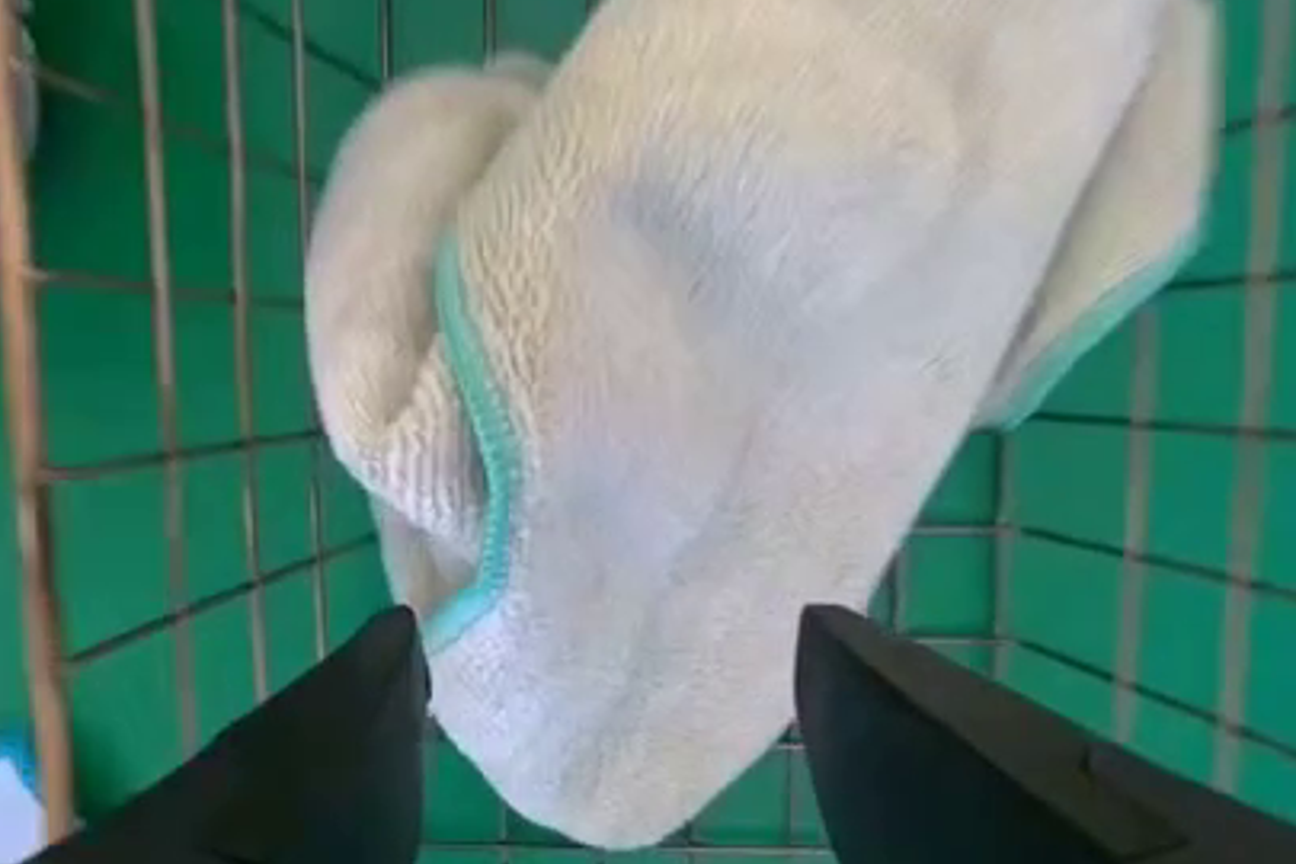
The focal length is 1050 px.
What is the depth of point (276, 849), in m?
0.061
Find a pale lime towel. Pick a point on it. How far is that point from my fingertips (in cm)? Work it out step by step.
Where the fingertips would meet: at (608, 681), depth ~ 10.9 cm
Pale lime towel: at (766, 340), depth ~ 18.5 cm
Ahead = object depth - fingertip depth = 18.5 - 10.9 = 7.6 cm
Right of the fingertips ~ 3.5 cm
Down from the fingertips ~ -4.8 cm
Total distance = sqrt(ahead**2 + right**2 + down**2) = sqrt(7.6**2 + 3.5**2 + (-4.8)**2) = 9.6 cm
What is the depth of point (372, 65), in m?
0.256
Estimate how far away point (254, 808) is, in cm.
6.5
